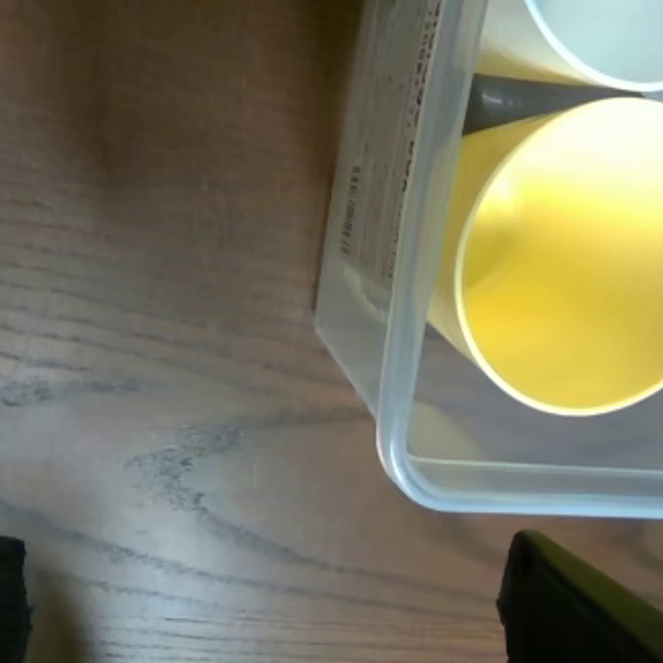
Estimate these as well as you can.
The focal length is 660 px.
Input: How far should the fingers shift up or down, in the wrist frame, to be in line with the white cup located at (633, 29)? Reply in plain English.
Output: Go 0.069 m up.
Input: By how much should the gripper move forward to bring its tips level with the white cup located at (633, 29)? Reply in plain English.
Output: Roughly 0.092 m ahead of the tips.
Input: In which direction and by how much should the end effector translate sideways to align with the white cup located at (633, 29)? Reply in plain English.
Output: It's 0.087 m to the right.
